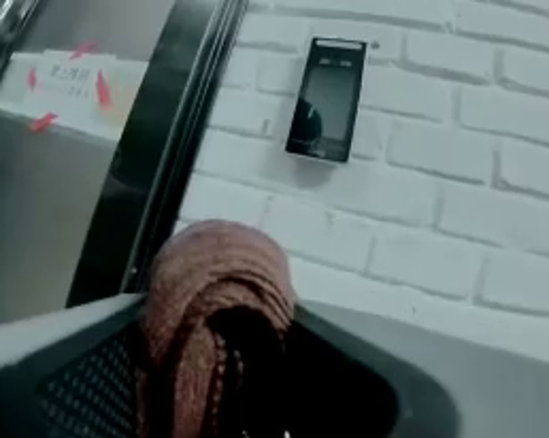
Tell me the distance from the viewpoint to the point at (422, 64). around 14.3 inches
Tell me the distance from the viewpoint to the point at (362, 73). around 13.7 inches
Tell me the distance from the viewpoint to the point at (39, 260). around 24.9 inches
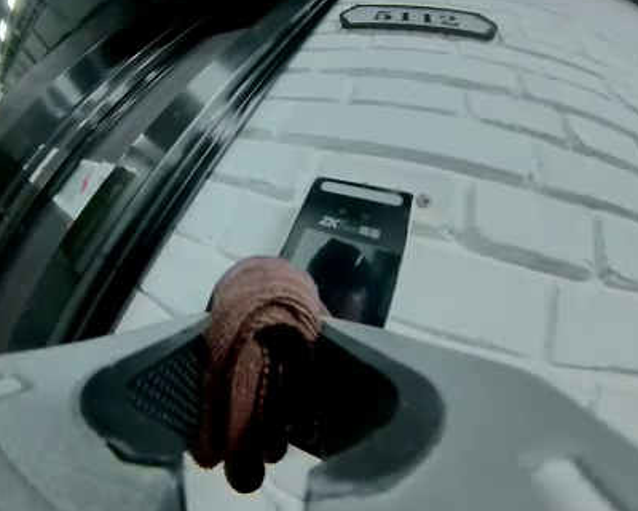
Tell me the distance from the viewpoint to the point at (369, 74). around 9.6 inches
Tell me the distance from the viewpoint to the point at (66, 55). around 31.4 inches
Tell me the distance from the viewpoint to the point at (338, 246). around 5.9 inches
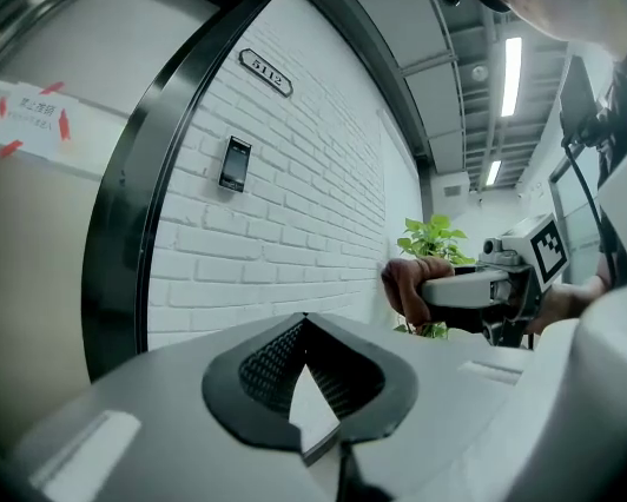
Tell me the distance from the viewpoint to the point at (355, 84). around 44.4 inches
Tell me the distance from the viewpoint to the point at (373, 110). around 55.1 inches
Tell me the distance from the viewpoint to the point at (349, 243). around 36.5 inches
